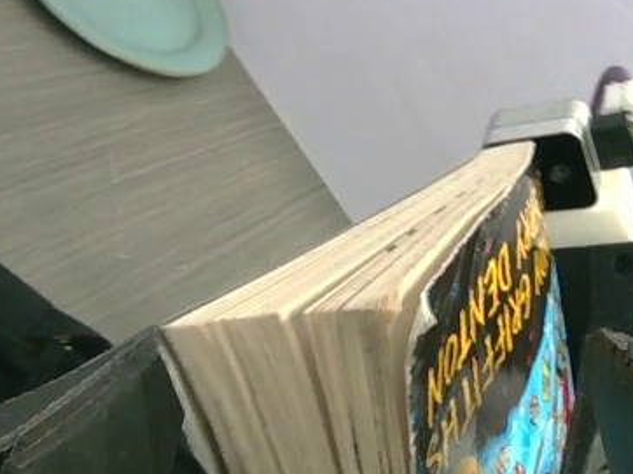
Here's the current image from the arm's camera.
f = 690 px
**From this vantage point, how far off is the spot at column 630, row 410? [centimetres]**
11.8

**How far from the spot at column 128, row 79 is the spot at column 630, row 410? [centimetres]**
58.6

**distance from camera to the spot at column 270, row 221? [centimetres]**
66.5

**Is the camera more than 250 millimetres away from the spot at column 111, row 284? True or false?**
true

